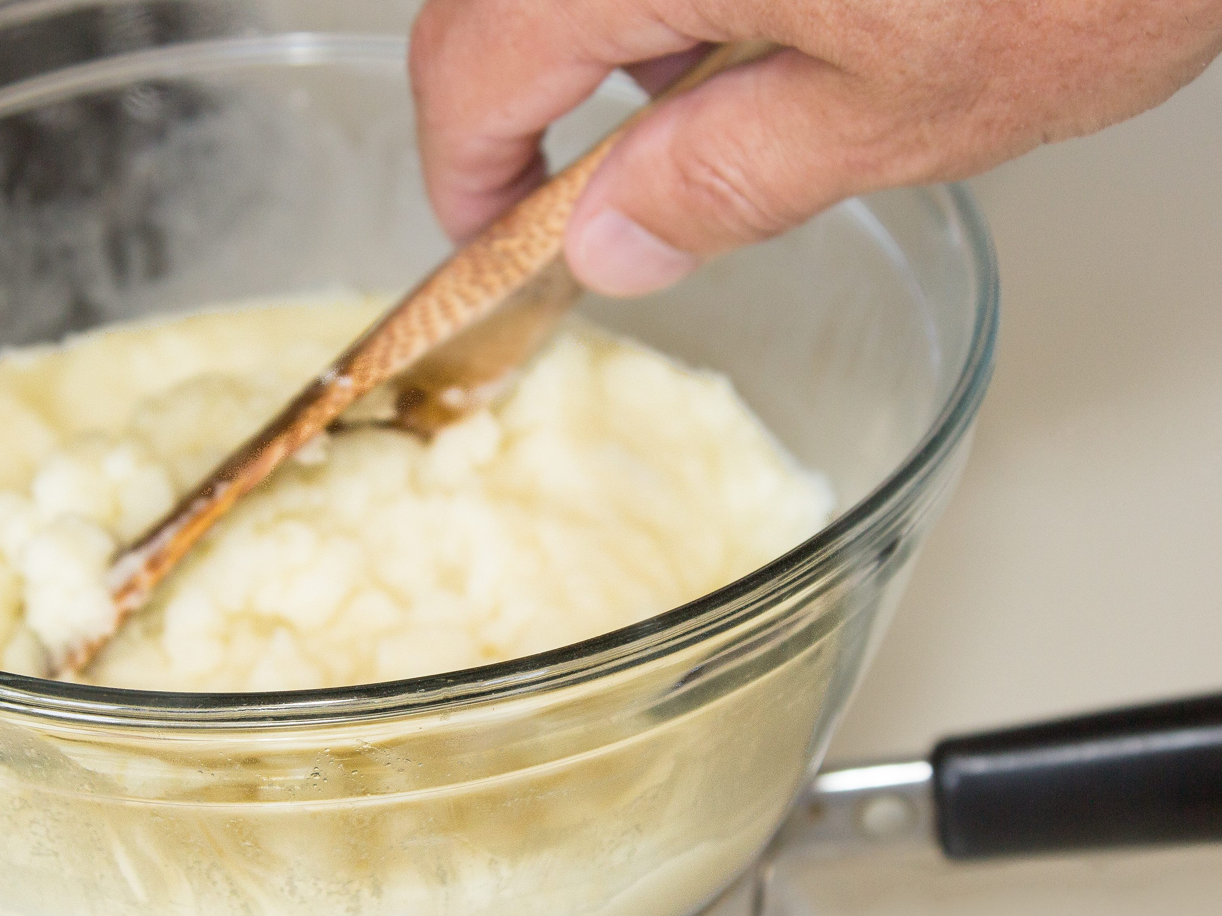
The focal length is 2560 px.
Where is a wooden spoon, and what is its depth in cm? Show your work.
Location: (410, 353)
Edges: (51, 671), (769, 48)
Span in the image = sqrt((769 - 51)**2 + (671 - 48)**2) = 951 px
Real span ~ 16.5 cm
Distance = focal length * real span / span in the image = 2560 * 16.5 / 951 = 44.4 cm
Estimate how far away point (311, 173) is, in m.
0.55
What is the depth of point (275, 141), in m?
0.55
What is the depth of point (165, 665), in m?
0.44
